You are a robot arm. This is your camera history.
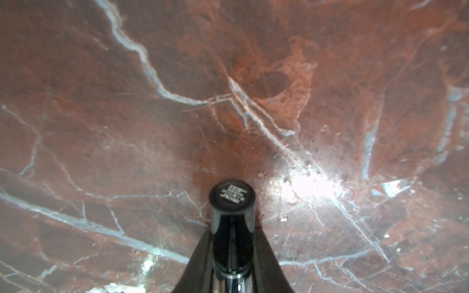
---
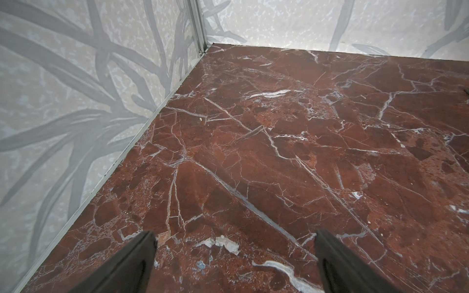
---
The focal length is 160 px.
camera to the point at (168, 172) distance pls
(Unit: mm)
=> 270
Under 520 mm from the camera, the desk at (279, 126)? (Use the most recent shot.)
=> yes
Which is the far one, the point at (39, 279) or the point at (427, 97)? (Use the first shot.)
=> point at (39, 279)
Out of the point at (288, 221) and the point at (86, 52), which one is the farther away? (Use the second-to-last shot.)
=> point at (288, 221)
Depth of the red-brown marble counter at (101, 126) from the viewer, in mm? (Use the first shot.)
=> 71
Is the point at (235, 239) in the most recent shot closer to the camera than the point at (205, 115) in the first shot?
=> no
